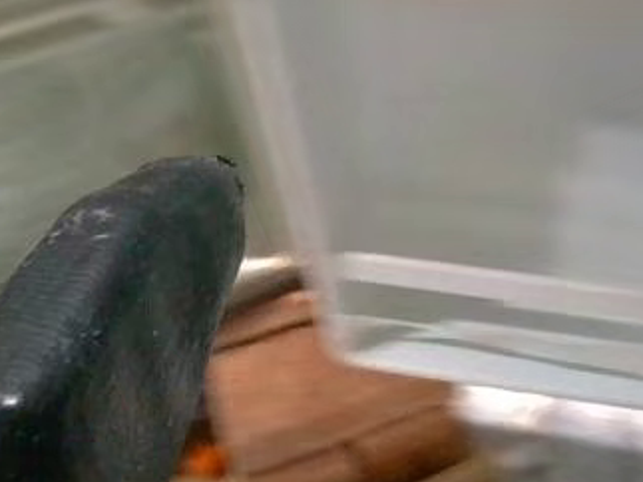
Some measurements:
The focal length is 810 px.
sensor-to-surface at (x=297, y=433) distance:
28.1 inches
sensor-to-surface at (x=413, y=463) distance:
31.1 inches
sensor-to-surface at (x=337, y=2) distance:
14.5 inches
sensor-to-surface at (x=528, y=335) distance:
20.3 inches
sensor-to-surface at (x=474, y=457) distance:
31.5 inches
